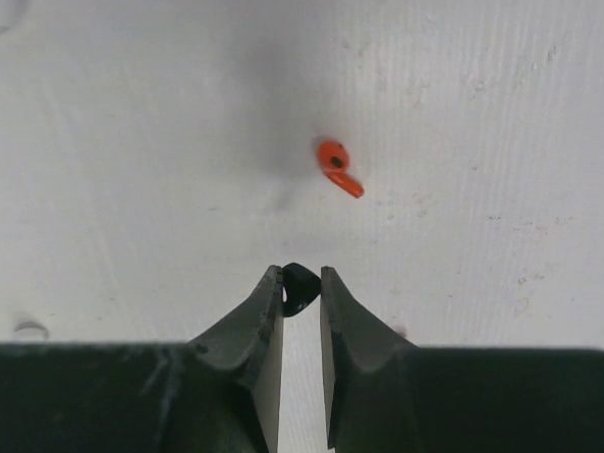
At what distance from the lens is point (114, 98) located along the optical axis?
0.536ft

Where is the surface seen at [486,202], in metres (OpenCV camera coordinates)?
(0.090, -0.012, 0.192)

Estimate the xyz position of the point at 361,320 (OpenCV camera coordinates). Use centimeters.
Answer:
(1.4, 2.2, 9.3)

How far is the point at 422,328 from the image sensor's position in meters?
0.232

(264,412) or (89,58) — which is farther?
(89,58)

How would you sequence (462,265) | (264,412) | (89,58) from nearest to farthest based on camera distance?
(264,412), (89,58), (462,265)

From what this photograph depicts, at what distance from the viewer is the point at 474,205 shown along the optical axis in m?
0.193

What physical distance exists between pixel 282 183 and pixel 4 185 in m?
0.127

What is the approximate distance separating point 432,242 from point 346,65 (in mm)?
98

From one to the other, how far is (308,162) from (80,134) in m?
0.099

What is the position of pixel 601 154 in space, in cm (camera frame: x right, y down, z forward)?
(14.0, -3.4, 18.2)

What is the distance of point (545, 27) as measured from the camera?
155 mm

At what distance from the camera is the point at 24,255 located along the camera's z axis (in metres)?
0.199

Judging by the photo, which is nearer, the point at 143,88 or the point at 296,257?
the point at 143,88

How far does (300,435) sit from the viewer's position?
27.8cm

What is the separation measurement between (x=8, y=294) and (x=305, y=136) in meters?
0.178

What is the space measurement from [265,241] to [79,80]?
105mm

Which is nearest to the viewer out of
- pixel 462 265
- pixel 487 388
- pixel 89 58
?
pixel 487 388

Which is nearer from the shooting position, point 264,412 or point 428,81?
point 264,412

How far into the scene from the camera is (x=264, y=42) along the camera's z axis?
0.508 ft

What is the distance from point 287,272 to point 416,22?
0.108 meters

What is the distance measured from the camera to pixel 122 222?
7.55 inches

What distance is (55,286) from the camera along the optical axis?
209 mm
